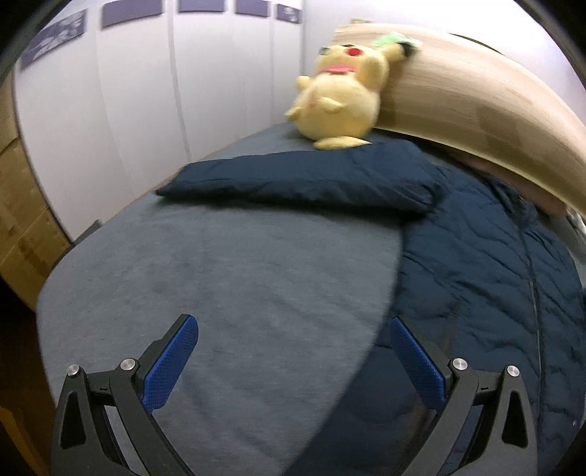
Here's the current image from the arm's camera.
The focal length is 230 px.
> From the camera's viewpoint, is the point at (443, 181) closer in than the point at (121, 341)? Answer yes or no.
no
> From the camera's viewpoint, is the point at (284, 395) closer in than the point at (114, 242)? Answer yes or no.
yes
> From the camera's viewpoint, is the point at (295, 361) closer in than the point at (465, 130)? Answer yes or no.
yes
> The point at (114, 242) is how far from the point at (284, 395) in inches?
approx. 10.5 inches
> i need the depth for the point at (290, 257)
Answer in inches.
approx. 8.2 inches
> If I drew a straight line from the point at (290, 257) to the point at (121, 341), how long would it be in inches?
approx. 6.8 inches
> Not the pixel distance, the real one: how far is the point at (465, 130) from the point at (443, 181) in inches?
approx. 12.9 inches
